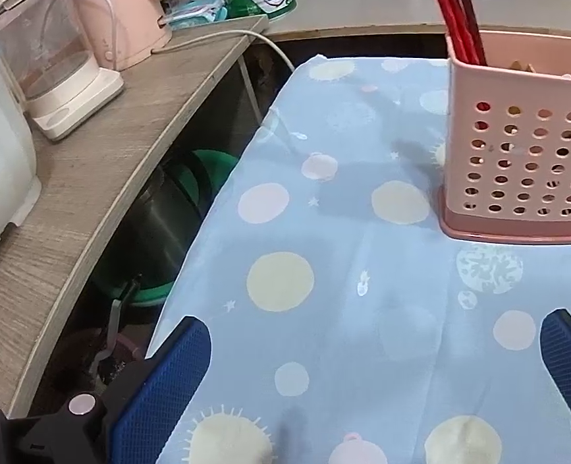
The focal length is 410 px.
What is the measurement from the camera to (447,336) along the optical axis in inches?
9.76

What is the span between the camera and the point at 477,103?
207 mm

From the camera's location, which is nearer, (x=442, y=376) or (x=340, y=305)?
(x=442, y=376)

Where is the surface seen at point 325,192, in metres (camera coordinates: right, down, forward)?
(0.035, -0.034, 0.353)

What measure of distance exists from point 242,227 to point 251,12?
0.460 meters

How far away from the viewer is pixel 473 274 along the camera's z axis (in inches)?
10.59

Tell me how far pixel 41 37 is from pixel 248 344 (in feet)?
2.042

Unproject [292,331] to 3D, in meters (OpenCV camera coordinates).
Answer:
(0.003, 0.070, 0.282)

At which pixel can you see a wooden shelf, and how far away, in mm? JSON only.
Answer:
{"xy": [95, 191], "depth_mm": 384}

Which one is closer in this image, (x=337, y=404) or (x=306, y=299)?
(x=337, y=404)

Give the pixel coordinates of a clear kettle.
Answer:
[49,59]

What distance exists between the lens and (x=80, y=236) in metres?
0.345

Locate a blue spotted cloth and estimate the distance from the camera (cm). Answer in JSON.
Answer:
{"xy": [371, 296], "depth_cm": 28.2}

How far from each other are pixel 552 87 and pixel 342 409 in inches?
9.11

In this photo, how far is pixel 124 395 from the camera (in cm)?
8.0

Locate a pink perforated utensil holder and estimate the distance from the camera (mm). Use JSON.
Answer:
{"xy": [552, 165], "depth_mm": 217}

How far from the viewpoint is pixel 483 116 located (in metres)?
0.211

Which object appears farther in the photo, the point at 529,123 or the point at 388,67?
the point at 388,67

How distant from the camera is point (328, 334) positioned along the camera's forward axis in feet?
0.897

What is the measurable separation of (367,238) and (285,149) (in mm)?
143

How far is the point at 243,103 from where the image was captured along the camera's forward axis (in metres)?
0.701
